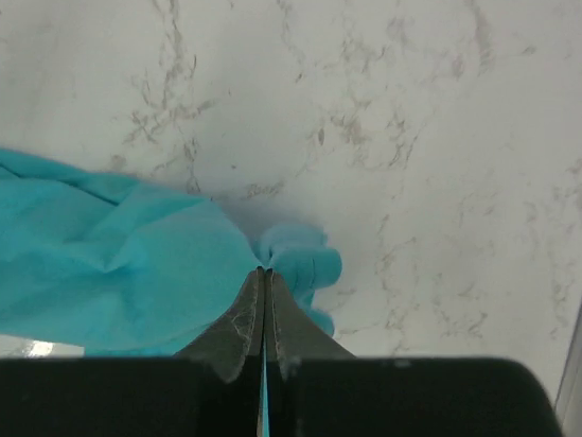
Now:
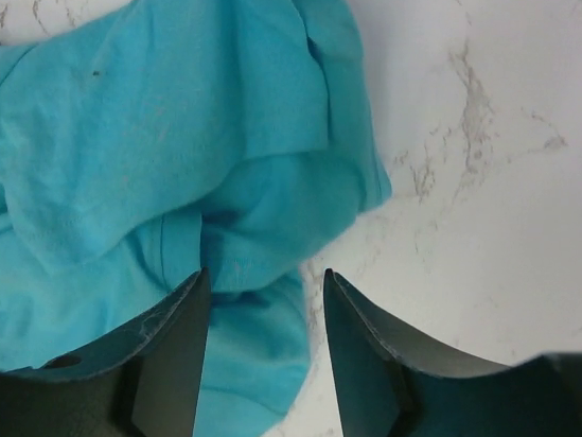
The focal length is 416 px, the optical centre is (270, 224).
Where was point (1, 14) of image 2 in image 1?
out of view
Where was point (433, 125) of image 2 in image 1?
[460, 37]
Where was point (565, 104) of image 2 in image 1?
[531, 29]
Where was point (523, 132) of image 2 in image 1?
[510, 43]
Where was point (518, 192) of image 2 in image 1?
[514, 77]
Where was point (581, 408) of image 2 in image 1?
on the gripper
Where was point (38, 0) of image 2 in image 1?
out of view
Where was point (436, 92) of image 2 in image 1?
[459, 20]
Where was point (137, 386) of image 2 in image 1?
on the gripper
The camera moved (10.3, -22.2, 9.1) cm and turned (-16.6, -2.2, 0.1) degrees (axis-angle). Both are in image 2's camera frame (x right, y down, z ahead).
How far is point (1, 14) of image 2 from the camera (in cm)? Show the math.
Match in image 1: out of view, so can't triangulate
Estimated depth ≈ 19.3 cm
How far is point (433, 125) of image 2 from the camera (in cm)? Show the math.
Match in image 1: (460, 37)
Lens distortion: small
Corrected for the turn = (460, 37) rotated by (16.6, 2.2, -0.1) degrees = (521, -142)
Shift in y = -142 - 125 = -267 px
Pixels from centre = -142 - 224 = -366 px
Depth = (focal length * move down - pixels from centre * move ahead) / shift = (416 * (-22.2) - (-366) * 9.1) / (-267) = (-9235.2 - (-3330.6)) / (-267) = -5904.6 / (-267) = 22.1 cm
